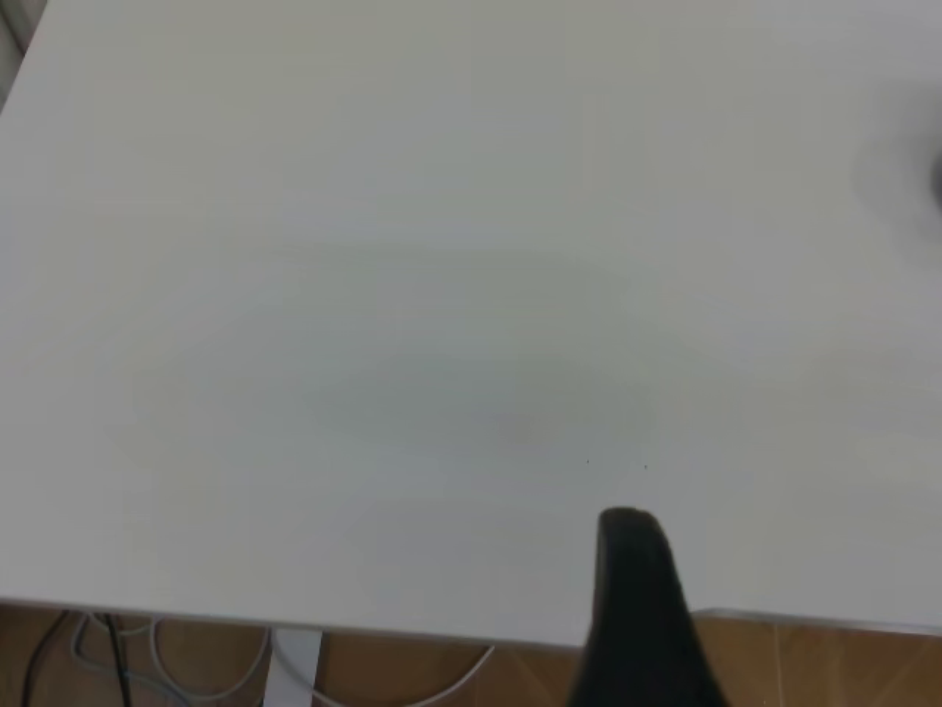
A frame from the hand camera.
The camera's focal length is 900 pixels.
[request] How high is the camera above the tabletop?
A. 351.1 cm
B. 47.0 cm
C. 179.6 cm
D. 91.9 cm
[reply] B
